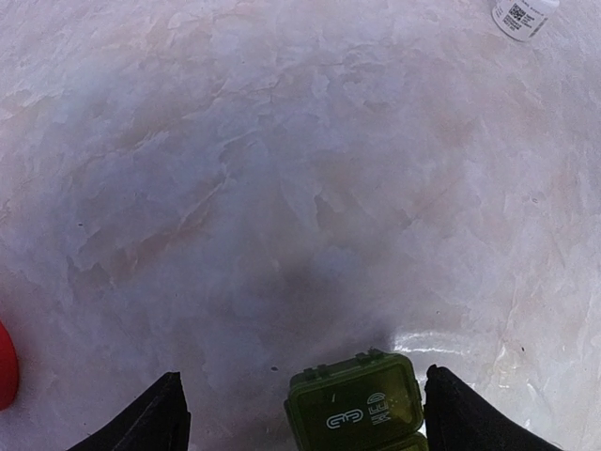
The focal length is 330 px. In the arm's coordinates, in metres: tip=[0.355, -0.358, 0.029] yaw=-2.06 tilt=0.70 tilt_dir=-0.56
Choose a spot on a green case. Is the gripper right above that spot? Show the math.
Green case: pixel (360, 403)
Where the gripper would land: (305, 389)
Offset right in the image ≈ 0.016 m
Offset up in the image ≈ -0.004 m
Image right, in the arm's axes = (cos(yaw), sin(yaw)) = (cos(-2.06), sin(-2.06)) = (-0.470, -0.883)
Image up, in the arm's axes = (-sin(yaw), cos(yaw)) = (0.883, -0.470)
Move = offset right × image right + offset up × image up = 0.016 × (-0.470, -0.883) + (-0.004) × (0.883, -0.470) = (-0.011, -0.012) m
Target = tip + move = (0.355, -0.358) + (-0.011, -0.012) = (0.344, -0.370) m
Distance to move = √((-0.011)² + (-0.012)²) = 0.016 m
Lined up (within 0.02 m)? 0.016 < 0.02, so yes
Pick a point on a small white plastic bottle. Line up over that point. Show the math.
Small white plastic bottle: pixel (520, 18)
Where the gripper would land: (305, 389)
Offset right in the image ≈ 0.137 m
Offset up in the image ≈ 0.183 m
Image right, in the arm's axes = (cos(yaw), sin(yaw)) = (cos(-2.06), sin(-2.06)) = (-0.470, -0.883)
Image up, in the arm's axes = (-sin(yaw), cos(yaw)) = (0.883, -0.470)
Move = offset right × image right + offset up × image up = 0.137 × (-0.470, -0.883) + 0.183 × (0.883, -0.470) = (0.097, -0.207) m
Target = tip + move = (0.355, -0.358) + (0.097, -0.207) = (0.452, -0.565) m
Distance to move = √(0.097² + (-0.207)²) = 0.229 m
Lined up before the move (within 0.02 m)? 0.229 ≥ 0.02, so no
